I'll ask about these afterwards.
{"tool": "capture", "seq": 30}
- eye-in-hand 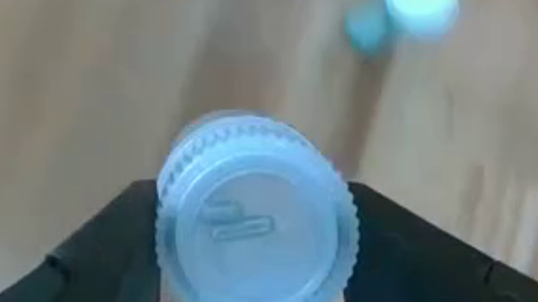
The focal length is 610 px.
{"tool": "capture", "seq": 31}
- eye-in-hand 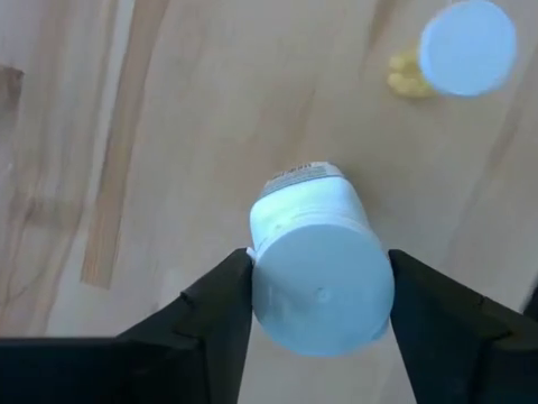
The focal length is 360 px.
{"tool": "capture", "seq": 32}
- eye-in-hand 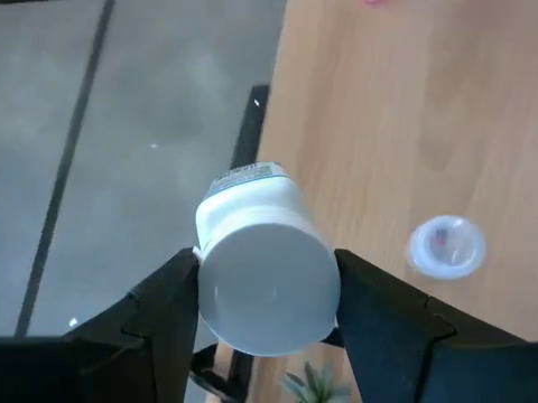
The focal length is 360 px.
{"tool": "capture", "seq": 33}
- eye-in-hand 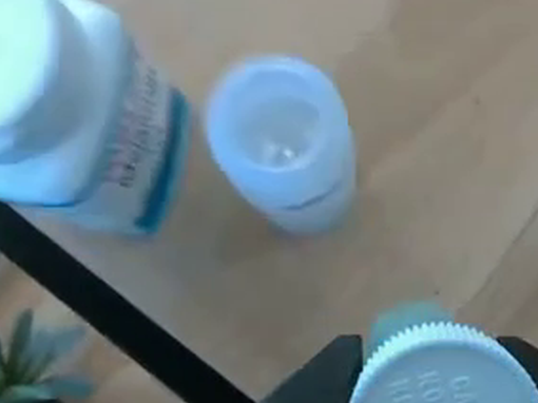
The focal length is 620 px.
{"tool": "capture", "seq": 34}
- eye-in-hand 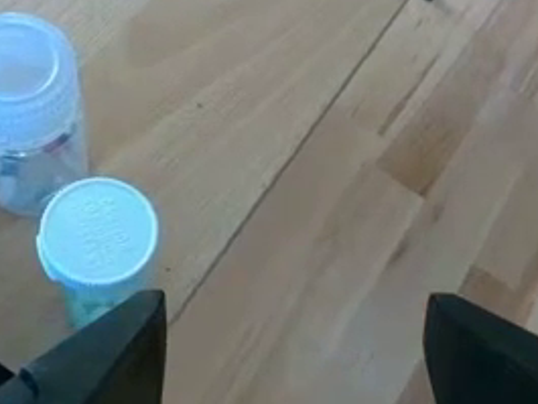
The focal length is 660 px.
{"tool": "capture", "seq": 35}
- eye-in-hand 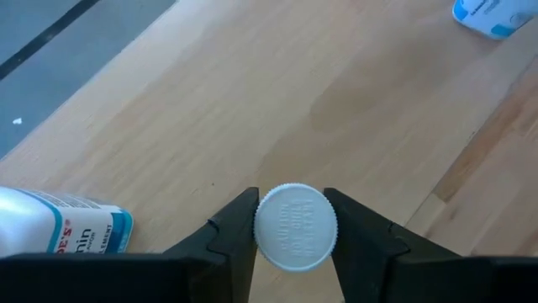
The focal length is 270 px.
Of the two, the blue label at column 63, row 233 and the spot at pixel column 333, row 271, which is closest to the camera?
The blue label at column 63, row 233 is nearer.
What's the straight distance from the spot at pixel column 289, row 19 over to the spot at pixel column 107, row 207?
Estimated: 5.9in.
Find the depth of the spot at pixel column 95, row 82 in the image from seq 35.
6.7in, roughly.
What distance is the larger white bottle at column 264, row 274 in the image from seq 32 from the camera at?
The depth is 3.5in.
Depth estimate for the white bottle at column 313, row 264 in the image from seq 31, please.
Somewhere near 3.5in.
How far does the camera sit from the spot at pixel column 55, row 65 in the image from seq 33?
Around 5.2in.
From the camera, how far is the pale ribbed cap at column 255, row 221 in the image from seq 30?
It's roughly 3.7in from the lens.
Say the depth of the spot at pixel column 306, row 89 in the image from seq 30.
Roughly 11.1in.
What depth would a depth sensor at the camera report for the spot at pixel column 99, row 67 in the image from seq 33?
Estimated at 5.9in.
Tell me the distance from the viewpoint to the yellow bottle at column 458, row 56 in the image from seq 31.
It's about 3.8in away.
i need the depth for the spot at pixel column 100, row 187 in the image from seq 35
Roughly 6.0in from the viewpoint.
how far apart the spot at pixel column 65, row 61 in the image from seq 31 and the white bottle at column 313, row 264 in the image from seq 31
Roughly 6.2in in a straight line.
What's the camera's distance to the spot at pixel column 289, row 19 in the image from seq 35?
The depth is 6.7in.
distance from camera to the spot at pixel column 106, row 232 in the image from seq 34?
Roughly 5.8in from the viewpoint.
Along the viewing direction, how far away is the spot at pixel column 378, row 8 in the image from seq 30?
That's 11.3in.
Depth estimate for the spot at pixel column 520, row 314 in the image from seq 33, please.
12.3in.
